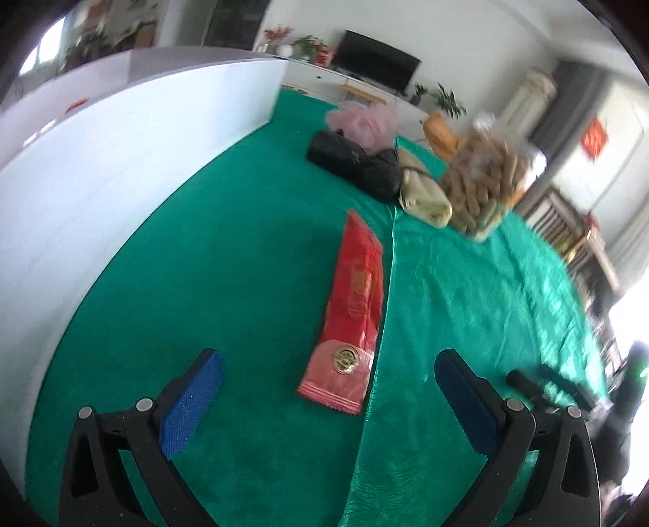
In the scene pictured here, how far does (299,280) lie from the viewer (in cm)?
15.6

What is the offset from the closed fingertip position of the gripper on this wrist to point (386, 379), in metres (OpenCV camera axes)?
(0.035, 0.025, 0.004)

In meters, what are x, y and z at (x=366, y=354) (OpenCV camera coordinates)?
(0.019, 0.038, 0.119)

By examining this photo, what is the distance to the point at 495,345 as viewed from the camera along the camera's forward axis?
0.19 metres

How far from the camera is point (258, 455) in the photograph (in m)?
0.09

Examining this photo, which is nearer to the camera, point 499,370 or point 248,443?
point 248,443

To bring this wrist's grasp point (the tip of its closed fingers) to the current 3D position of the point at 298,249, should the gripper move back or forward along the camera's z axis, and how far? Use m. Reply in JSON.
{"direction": "forward", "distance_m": 0.040}

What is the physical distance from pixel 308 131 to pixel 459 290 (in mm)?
280

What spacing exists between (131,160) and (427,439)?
0.774 feet

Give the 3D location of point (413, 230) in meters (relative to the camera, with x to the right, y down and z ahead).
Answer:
(0.086, -0.048, 0.238)

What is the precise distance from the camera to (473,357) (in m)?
0.17

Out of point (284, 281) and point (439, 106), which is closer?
point (284, 281)

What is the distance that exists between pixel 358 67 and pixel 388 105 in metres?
0.56

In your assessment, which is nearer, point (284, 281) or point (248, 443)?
point (248, 443)

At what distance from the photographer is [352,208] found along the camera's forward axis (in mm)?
222

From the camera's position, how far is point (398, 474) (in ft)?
0.33

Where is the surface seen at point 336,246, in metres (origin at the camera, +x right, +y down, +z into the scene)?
(0.007, -0.024, 0.186)

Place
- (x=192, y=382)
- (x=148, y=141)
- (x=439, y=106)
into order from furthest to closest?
(x=439, y=106), (x=148, y=141), (x=192, y=382)

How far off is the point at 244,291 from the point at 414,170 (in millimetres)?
228

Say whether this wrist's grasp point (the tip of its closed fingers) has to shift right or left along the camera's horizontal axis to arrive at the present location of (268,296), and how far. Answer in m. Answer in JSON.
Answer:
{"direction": "left", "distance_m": 0.034}

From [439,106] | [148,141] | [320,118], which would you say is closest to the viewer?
[148,141]

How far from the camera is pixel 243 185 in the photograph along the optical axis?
0.19 meters

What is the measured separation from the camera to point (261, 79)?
19.3 cm

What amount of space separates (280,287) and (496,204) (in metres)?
0.27

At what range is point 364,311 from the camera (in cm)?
12.9

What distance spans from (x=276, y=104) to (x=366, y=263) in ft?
1.20

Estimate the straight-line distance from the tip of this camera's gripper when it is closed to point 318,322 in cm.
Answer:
1.7
